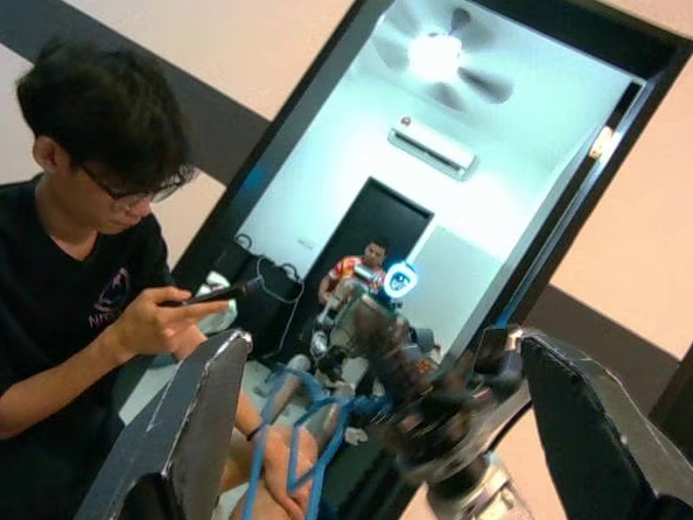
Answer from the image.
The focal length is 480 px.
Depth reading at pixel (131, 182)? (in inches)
About 23.1 inches

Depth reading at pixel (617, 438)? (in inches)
About 2.9 inches

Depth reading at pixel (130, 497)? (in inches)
About 2.5 inches

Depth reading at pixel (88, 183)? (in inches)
About 23.3 inches

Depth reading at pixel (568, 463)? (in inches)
About 3.4 inches

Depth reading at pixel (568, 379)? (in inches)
About 3.5 inches

